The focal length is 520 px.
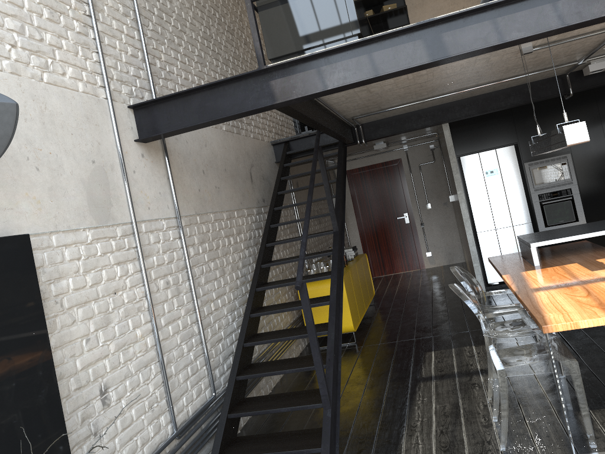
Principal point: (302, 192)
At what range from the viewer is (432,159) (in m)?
10.2

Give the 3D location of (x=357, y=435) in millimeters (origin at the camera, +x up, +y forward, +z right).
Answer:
(-1656, 3574, 378)

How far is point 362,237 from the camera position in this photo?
10.5m

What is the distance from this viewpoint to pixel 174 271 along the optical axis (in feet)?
11.9

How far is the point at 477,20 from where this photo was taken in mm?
3002

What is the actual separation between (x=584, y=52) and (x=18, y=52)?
4656 millimetres

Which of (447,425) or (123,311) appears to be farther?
(447,425)

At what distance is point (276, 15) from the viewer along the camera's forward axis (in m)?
3.31

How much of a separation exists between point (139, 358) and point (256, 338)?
1167 millimetres

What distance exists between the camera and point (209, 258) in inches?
165

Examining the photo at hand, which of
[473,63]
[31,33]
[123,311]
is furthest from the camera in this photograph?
[473,63]

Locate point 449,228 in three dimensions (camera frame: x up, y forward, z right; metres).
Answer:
(-0.69, 10.11, 2.85)

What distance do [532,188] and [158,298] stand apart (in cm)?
546

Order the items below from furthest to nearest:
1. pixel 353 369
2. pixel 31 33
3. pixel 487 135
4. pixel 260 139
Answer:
pixel 487 135
pixel 260 139
pixel 353 369
pixel 31 33

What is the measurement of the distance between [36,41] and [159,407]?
2.17 metres

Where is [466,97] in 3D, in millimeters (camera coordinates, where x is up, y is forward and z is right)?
(1103, 6025, 1889)

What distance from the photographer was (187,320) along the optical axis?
365 cm

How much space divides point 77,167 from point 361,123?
13.3 ft

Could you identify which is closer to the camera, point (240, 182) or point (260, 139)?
point (240, 182)

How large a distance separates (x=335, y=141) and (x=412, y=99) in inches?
46.1

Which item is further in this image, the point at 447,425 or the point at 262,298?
the point at 262,298

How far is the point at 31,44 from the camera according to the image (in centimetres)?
270

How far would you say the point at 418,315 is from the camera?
6.59 m
